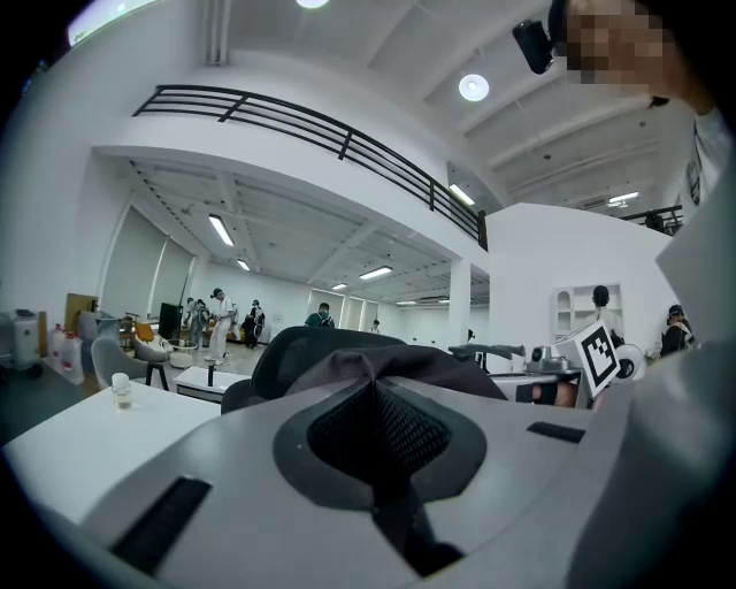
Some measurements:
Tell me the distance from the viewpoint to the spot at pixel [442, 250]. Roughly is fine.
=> 8 feet.
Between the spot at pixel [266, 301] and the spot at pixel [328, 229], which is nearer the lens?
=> The spot at pixel [328, 229].
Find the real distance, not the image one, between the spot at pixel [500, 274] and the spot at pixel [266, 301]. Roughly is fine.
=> 20 feet.
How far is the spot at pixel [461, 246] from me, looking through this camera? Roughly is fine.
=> 8 feet.
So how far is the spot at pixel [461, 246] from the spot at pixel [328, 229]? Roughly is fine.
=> 7 feet.
